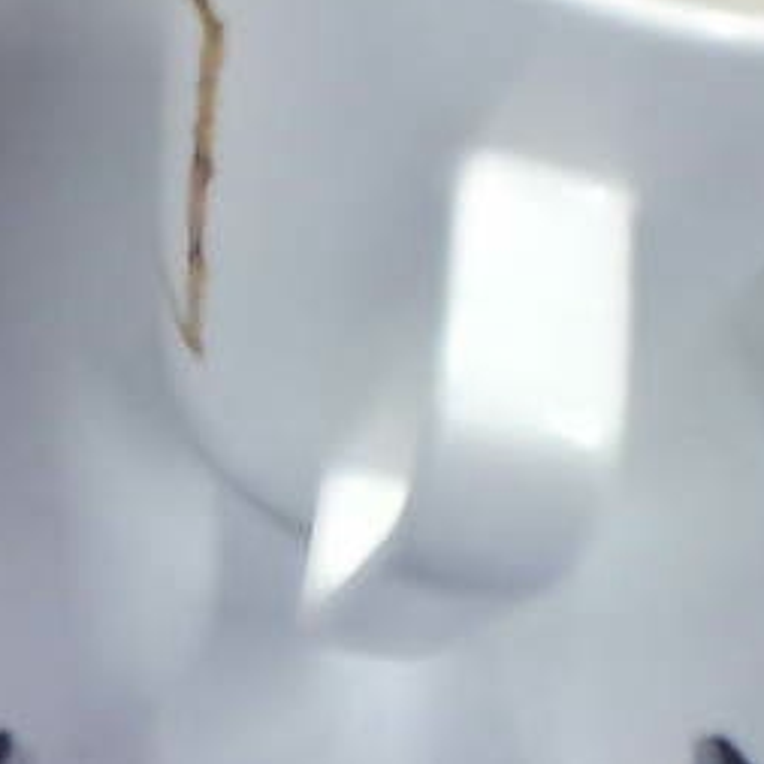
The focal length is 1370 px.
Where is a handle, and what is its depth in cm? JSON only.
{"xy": [469, 481], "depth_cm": 10.7}
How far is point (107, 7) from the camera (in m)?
0.241
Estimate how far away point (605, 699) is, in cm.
19.3
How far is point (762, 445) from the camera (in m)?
0.224
